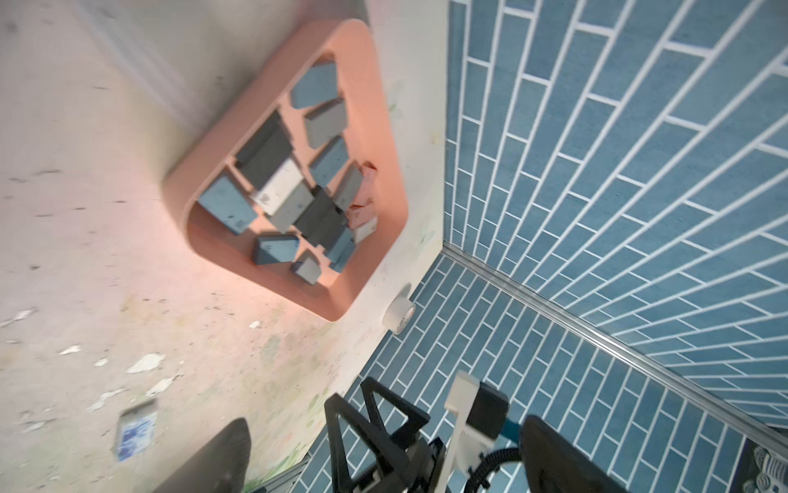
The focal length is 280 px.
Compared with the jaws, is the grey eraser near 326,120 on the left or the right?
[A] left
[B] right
A
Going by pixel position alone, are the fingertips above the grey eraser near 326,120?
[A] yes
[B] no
B
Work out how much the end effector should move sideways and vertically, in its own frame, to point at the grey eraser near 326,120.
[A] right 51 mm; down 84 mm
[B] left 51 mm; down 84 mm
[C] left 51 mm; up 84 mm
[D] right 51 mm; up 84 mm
C
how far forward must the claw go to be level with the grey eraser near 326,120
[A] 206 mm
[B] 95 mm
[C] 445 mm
A
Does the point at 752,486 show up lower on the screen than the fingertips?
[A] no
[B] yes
B
